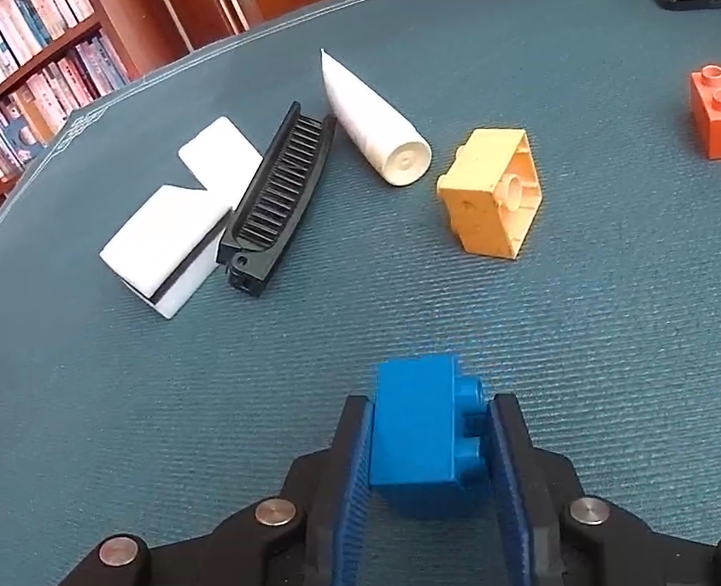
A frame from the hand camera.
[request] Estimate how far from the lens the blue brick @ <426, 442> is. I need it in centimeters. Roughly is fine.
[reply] 11
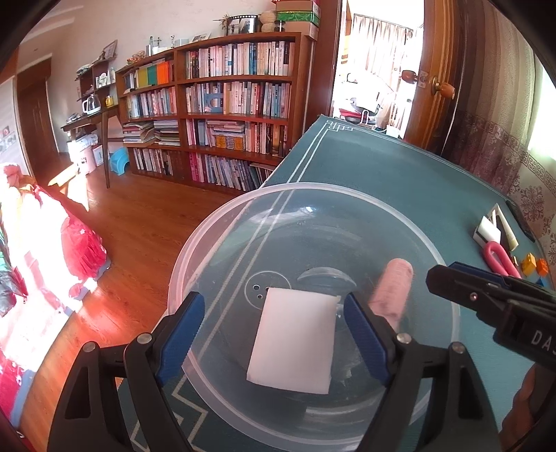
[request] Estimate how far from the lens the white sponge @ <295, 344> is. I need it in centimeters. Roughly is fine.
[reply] 11
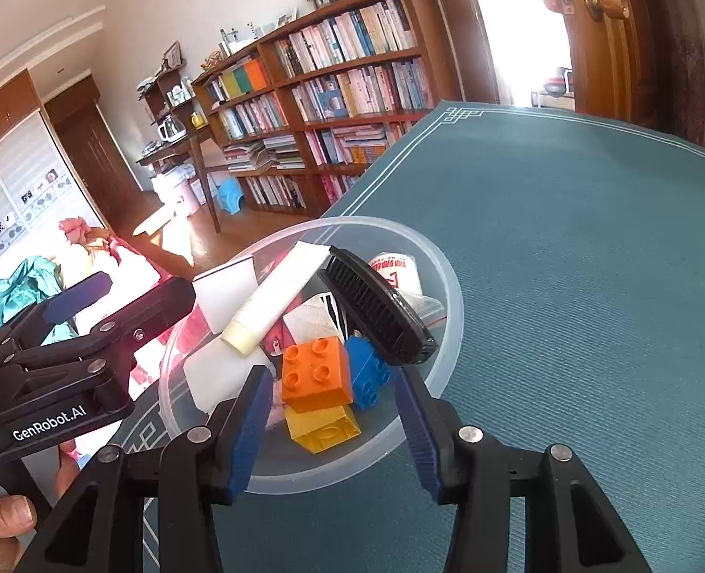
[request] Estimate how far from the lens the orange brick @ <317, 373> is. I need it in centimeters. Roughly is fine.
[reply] 15
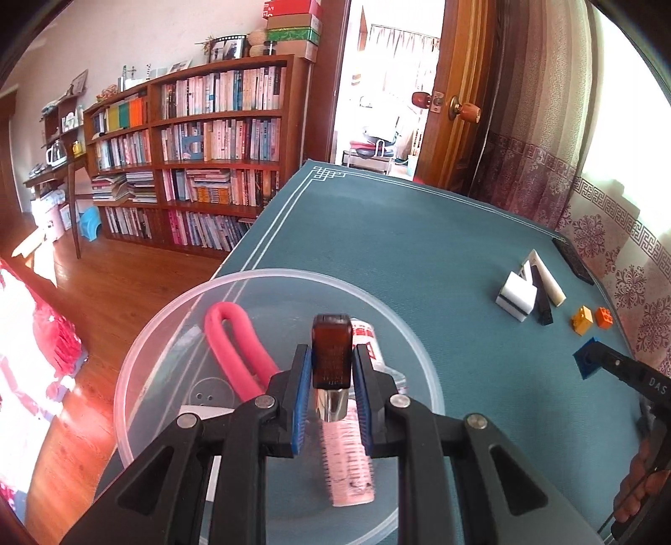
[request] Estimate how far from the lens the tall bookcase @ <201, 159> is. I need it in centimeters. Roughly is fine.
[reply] 106
